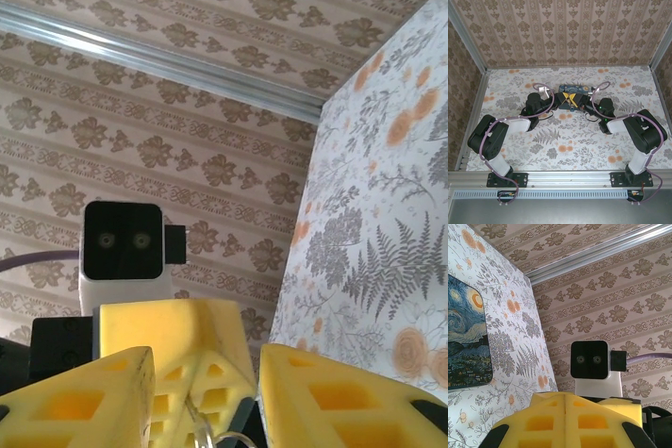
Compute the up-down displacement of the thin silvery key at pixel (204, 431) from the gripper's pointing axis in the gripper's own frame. down 0.041 m
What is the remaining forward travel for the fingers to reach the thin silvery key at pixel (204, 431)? 0.009 m
